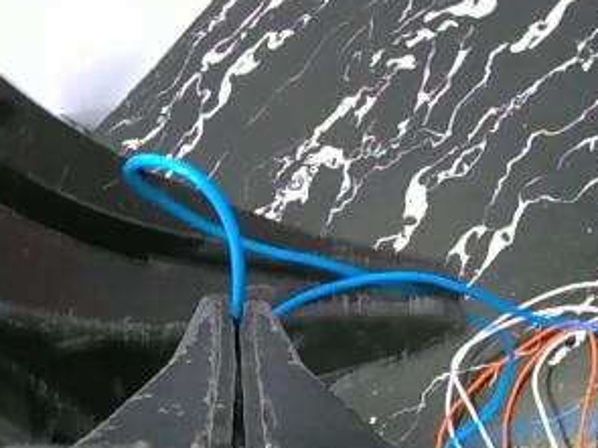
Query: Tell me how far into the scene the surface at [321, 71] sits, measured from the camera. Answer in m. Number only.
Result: 0.566
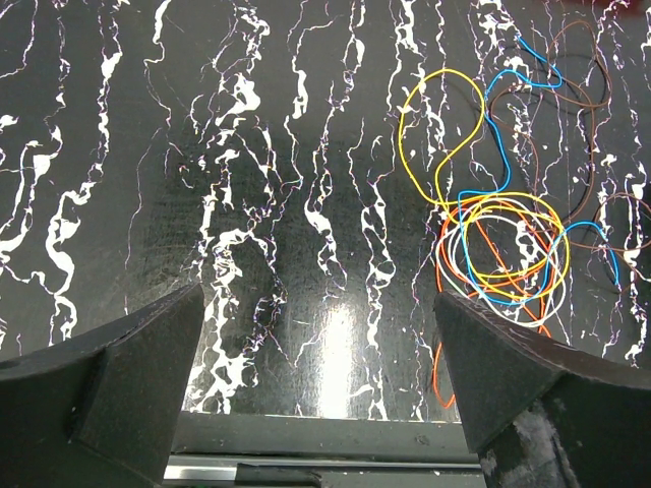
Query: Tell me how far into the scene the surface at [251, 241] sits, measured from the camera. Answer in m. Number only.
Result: 0.359
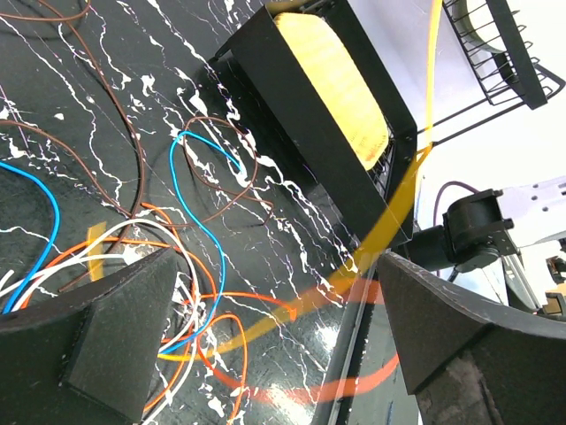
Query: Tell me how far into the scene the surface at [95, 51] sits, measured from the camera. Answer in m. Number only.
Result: 0.247
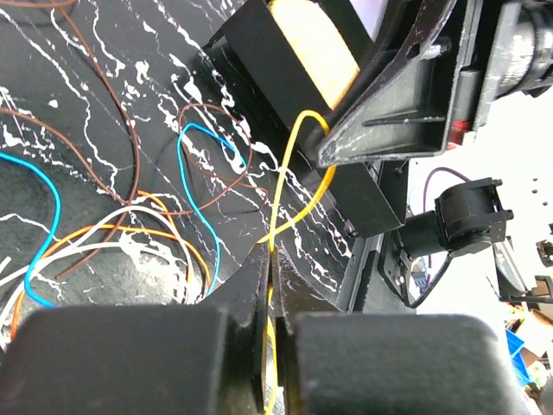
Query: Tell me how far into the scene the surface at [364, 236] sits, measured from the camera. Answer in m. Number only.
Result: 0.396
